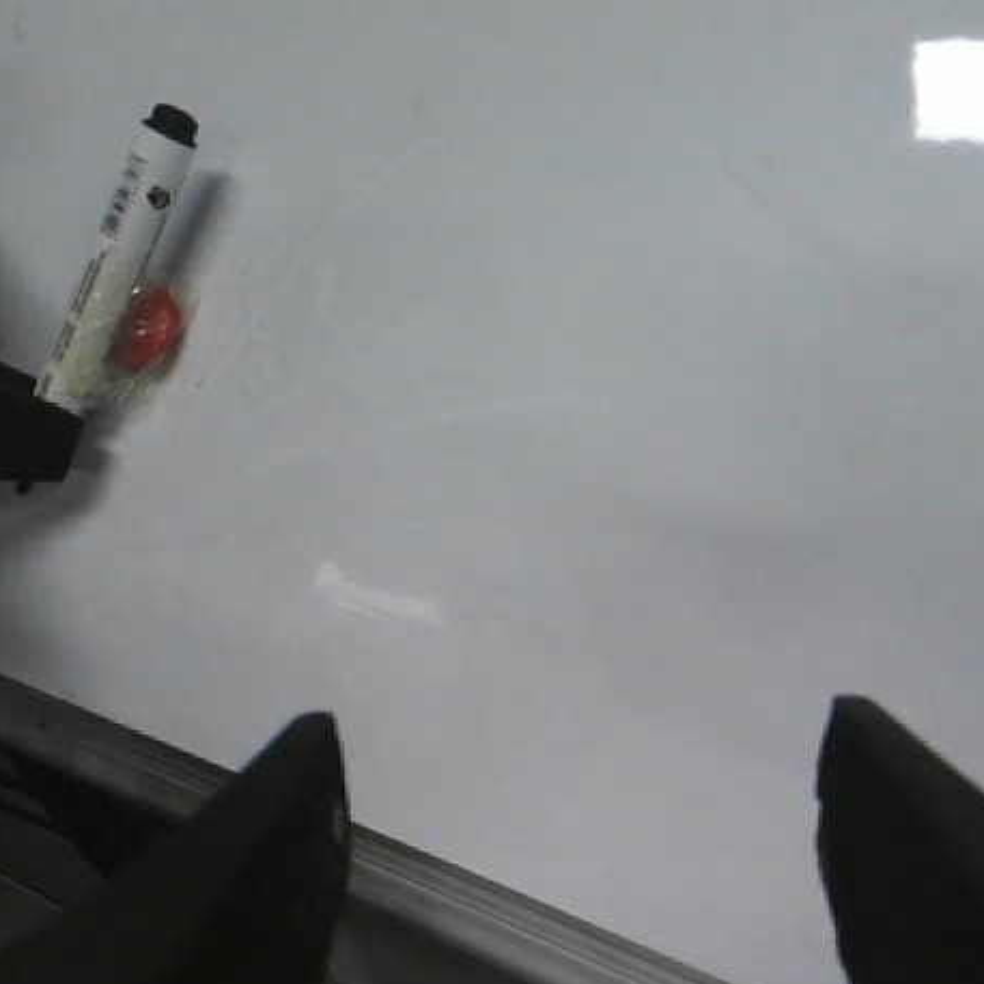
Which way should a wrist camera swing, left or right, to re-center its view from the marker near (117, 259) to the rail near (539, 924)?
right
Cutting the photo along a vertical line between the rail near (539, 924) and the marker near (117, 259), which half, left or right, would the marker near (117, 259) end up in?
left
